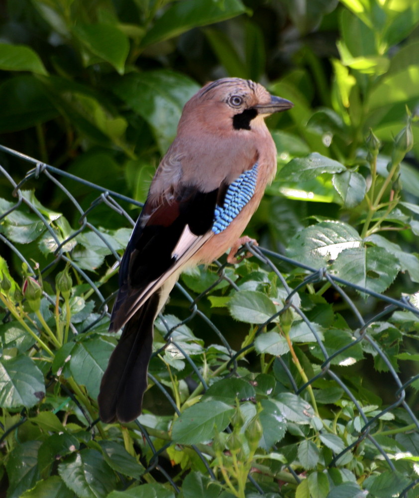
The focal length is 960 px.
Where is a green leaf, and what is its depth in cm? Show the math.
Position in the image: (157, 100)
Edge pixels: (136, 73), (174, 136)
Size in pixels = sqrt((174 - 136)^2 + (136 - 73)^2) = 74 px
Physical size ≈ 6.3 cm
Distance = focal length * physical size / size in pixels = 960 * 6.3 / 74 = 81.7 cm
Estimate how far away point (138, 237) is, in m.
0.595
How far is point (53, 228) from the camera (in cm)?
60.5
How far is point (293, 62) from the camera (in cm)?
105.1
